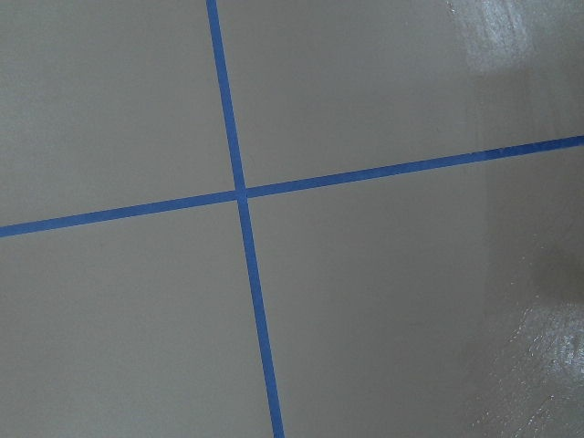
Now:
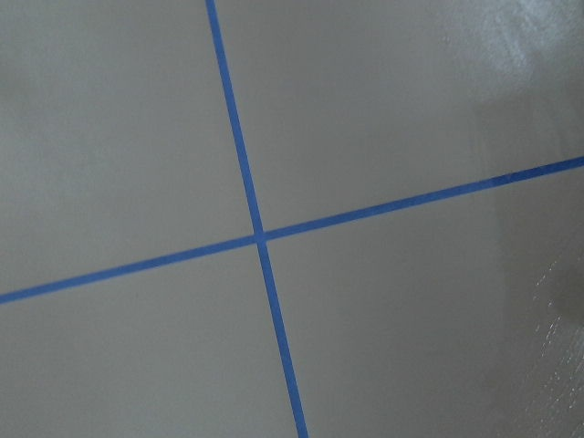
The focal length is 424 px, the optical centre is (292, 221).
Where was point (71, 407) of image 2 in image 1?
[22, 364]
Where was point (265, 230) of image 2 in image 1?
[247, 186]
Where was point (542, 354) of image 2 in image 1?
[518, 330]
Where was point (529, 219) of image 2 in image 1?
[517, 195]
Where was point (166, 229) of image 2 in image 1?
[139, 178]
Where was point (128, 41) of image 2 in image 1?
out of view
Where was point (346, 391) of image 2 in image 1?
[321, 359]
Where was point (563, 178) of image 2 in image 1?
[553, 156]
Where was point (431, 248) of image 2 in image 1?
[418, 218]
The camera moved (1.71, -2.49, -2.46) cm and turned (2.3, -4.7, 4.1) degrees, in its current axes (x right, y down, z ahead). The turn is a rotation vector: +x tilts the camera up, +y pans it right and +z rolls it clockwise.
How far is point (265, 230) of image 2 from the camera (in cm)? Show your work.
Match in image 1: (247, 186)
Lens distortion: small
With the camera's turn undone = (247, 186) rotated by (-2.3, 4.7, -4.1) degrees = (280, 205)
Disparity in y = 205 - 230 = -25 px
Pixels from centre = 205 - 221 = -16 px
Depth = (focal length * move down - pixels from centre * move ahead) / disparity = (424 * (-2.49) - (-16) * (-2.46)) / (-25) = (-1055.76 - 39.36) / (-25) = -1095.12 / (-25) = 43.8 cm
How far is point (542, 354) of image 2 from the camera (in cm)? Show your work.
Match in image 1: (518, 330)
Lens distortion: small
With the camera's turn undone = (518, 330) rotated by (-2.3, 4.7, -4.1) degrees = (576, 336)
Disparity in x = 576 - 542 = 34 px
Pixels from centre = 576 - 292 = 284 px
Depth = (focal length * move right - pixels from centre * move ahead) / disparity = (424 * 1.71 - 284 * (-2.46)) / 34 = (725.04 - (-698.64)) / 34 = 1423.68 / 34 = 41.9 cm
